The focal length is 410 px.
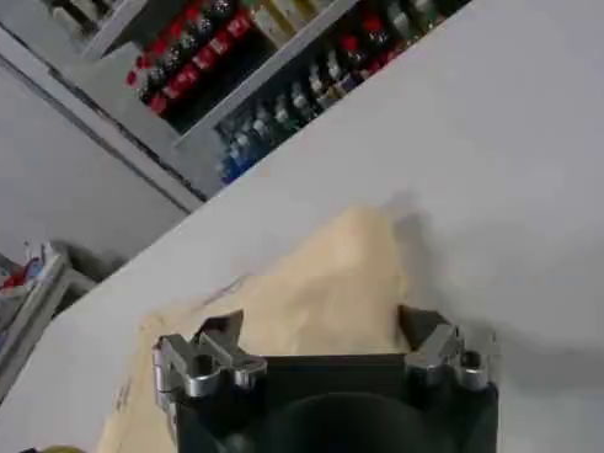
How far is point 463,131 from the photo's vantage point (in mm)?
289

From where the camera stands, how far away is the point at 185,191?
2219 mm

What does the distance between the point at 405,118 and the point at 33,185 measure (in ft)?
7.96

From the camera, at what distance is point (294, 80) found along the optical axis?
54.93 inches

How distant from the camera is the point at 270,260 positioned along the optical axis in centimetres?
36.2

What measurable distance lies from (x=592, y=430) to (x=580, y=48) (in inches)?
9.27

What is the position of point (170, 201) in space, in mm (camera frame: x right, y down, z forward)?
(-724, -138, 2265)

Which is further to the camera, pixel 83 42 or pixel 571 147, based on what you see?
pixel 83 42

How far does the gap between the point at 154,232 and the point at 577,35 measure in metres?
2.40

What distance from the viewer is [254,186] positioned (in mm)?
489

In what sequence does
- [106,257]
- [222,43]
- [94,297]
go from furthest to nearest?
[106,257], [222,43], [94,297]

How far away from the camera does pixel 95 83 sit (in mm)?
1207

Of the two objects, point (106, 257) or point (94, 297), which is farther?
point (106, 257)

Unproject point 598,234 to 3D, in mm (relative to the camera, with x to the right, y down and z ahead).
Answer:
(135, 4, 179)

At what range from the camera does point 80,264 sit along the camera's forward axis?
2588mm

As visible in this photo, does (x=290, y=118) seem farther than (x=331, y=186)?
Yes

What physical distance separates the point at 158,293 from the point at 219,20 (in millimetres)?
907

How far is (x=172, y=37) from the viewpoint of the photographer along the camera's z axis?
1186mm

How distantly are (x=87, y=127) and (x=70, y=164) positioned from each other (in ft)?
0.89

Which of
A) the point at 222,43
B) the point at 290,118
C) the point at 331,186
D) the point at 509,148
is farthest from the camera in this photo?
the point at 290,118

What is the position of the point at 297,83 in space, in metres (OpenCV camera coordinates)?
(-0.016, -0.469, 1.347)

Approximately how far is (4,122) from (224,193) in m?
2.03

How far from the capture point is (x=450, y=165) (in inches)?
10.87
